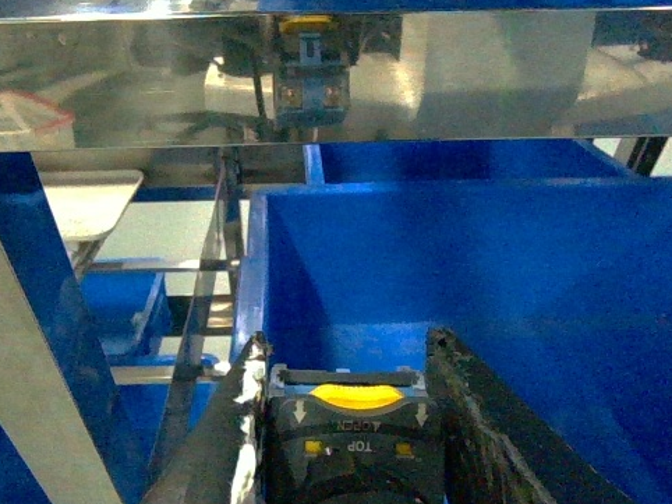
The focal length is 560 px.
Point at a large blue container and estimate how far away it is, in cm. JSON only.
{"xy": [398, 155], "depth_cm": 100.5}
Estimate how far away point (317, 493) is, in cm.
7.8
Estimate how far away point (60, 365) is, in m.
0.22
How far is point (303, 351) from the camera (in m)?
0.58
